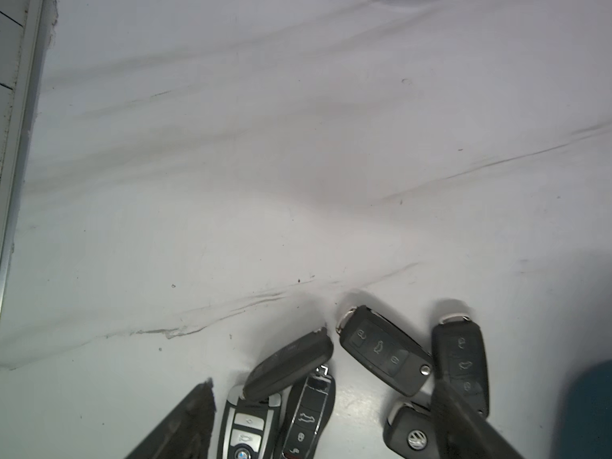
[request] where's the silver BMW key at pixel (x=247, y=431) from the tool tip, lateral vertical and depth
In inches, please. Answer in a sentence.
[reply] The move is 1.8 inches left, 4.2 inches down and 1.9 inches forward.
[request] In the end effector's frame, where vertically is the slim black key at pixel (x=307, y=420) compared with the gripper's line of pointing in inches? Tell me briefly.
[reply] Offset is 3.8 inches down.
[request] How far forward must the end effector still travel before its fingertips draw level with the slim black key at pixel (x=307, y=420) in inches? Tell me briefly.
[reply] 1.9 inches forward.
